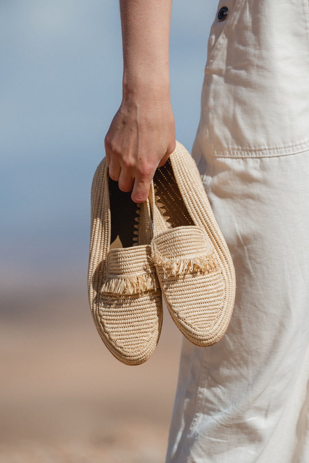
sensor-to-woven straw shoe located at 191,252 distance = 84.4 centimeters
the beige fringe tassel located at 185,264 depth value = 83.5 centimeters
pixel 247,79 camera range = 88.5 centimeters
pixel 228,225 distance from viewpoint = 91.6 centimeters
pixel 250,118 depth (from camera) = 88.6 centimeters
